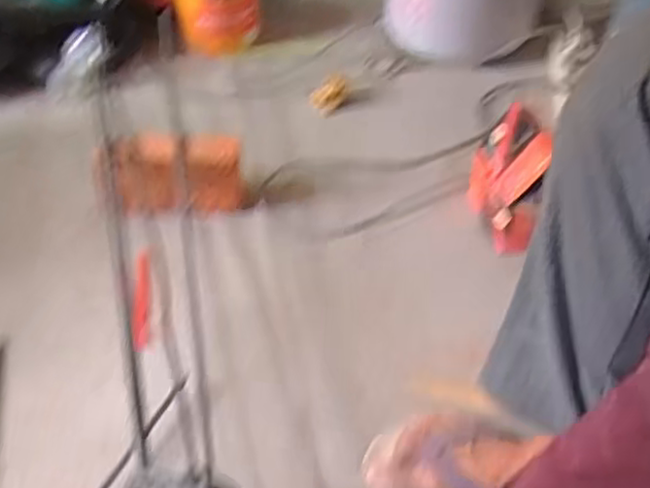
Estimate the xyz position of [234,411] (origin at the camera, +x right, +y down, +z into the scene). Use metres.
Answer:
(-0.100, 0.184, 0.808)

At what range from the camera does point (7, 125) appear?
3.331 ft

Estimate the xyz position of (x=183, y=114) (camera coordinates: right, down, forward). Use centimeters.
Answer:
(-22.5, -20.5, 112.1)

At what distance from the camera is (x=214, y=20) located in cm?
118.6

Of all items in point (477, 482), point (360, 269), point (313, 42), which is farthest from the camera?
point (313, 42)

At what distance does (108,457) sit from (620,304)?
51.9 centimetres

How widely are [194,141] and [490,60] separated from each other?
1.948ft

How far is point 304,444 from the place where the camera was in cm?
81.1

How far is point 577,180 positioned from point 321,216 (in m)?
0.520

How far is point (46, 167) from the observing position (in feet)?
3.266

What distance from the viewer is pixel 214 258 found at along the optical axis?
0.864 m

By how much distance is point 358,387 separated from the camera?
84.8 cm

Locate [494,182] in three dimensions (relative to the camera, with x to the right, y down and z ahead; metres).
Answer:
(0.212, -0.078, 0.919)

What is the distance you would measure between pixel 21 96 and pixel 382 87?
1.875ft

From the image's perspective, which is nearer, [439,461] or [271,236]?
[439,461]

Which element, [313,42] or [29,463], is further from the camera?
[313,42]

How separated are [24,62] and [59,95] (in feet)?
0.254

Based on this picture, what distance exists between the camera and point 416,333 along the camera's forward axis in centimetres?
87.8

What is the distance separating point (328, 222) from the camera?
942mm

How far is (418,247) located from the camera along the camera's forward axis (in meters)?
0.939

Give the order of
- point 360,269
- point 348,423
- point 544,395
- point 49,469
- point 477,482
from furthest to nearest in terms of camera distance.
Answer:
point 360,269 → point 348,423 → point 49,469 → point 477,482 → point 544,395

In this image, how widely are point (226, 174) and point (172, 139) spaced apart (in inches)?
3.32

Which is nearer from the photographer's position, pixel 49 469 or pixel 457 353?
pixel 49 469
